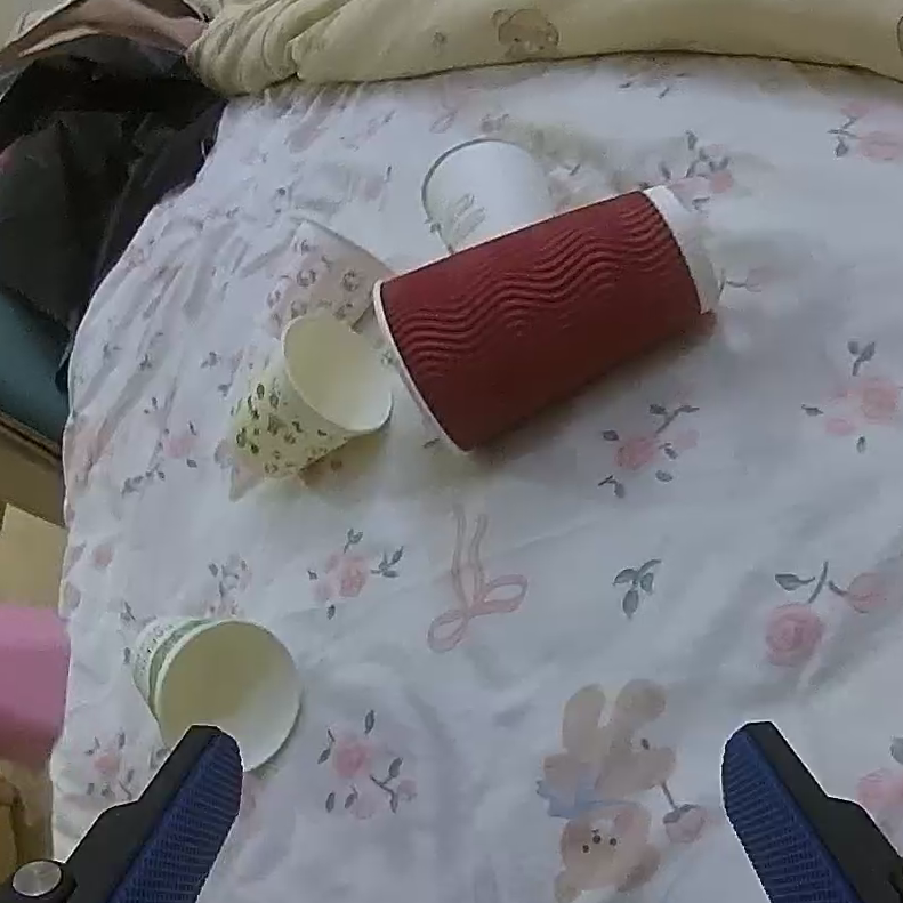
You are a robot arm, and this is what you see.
Would a leftward swipe starting at the red ribbed cup at x=499, y=329, as seen by the camera, head toward the pale patterned cup at x=322, y=390? yes
Suppose the pale patterned cup at x=322, y=390 and the red ribbed cup at x=499, y=329 swapped spots. In the image, which side of the red ribbed cup at x=499, y=329 would the pale patterned cup at x=322, y=390 then be on: left or right? right
